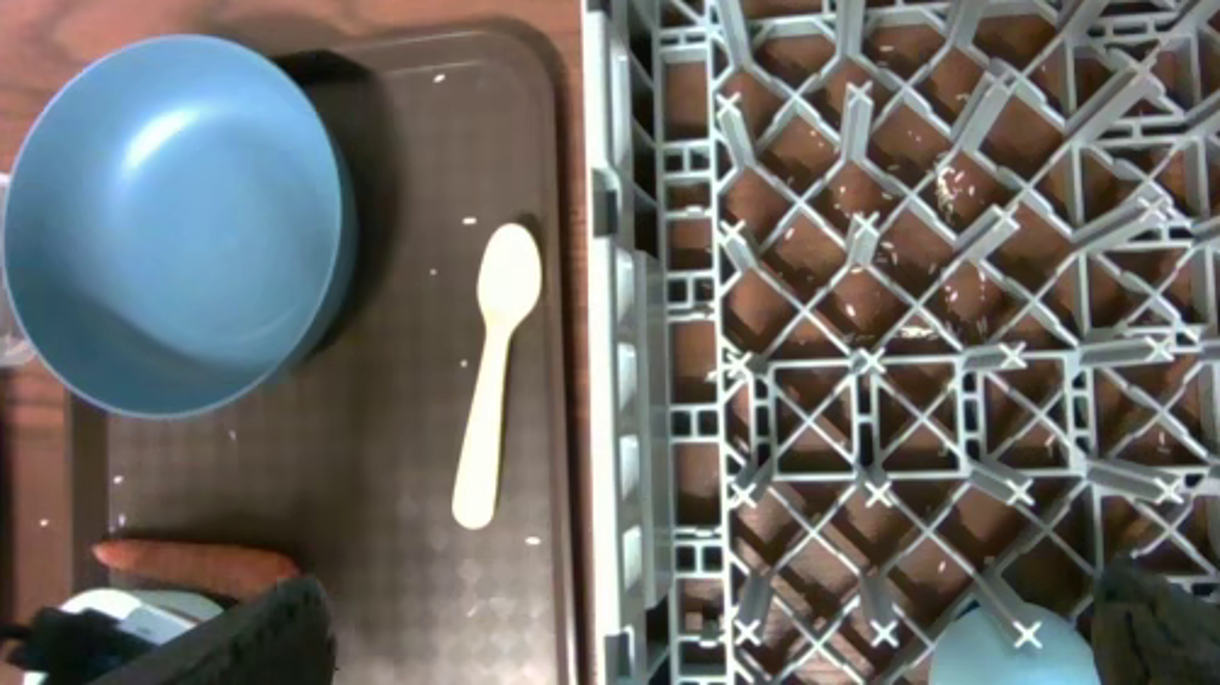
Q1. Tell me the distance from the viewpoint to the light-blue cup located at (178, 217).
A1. About 45.4 cm.

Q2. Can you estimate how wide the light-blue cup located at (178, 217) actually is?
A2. About 19.0 cm.

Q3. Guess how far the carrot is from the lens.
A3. About 42.1 cm.

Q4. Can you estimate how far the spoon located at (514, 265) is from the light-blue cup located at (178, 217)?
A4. About 21.1 cm.

